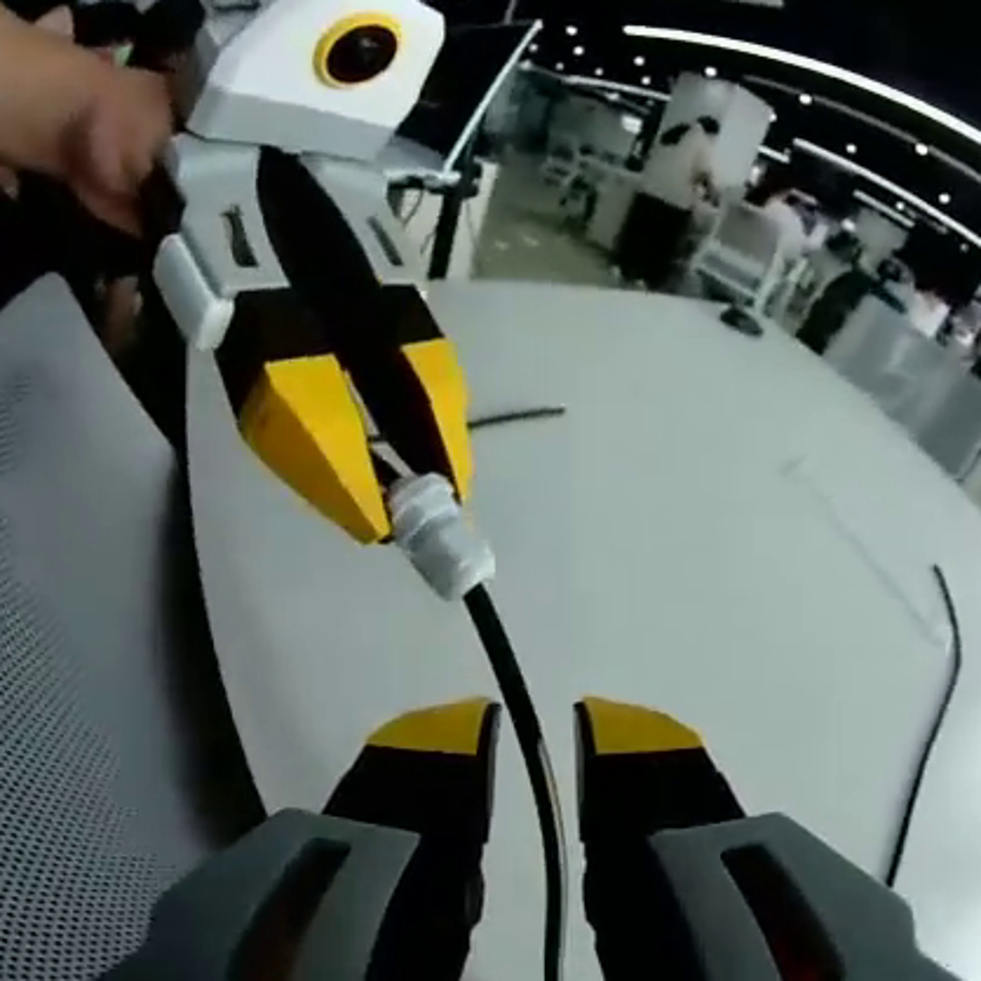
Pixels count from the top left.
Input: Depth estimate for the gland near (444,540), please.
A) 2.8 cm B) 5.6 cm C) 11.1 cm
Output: C
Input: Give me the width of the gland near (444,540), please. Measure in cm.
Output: 1.7 cm
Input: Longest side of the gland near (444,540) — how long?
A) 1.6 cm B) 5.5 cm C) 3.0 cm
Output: C
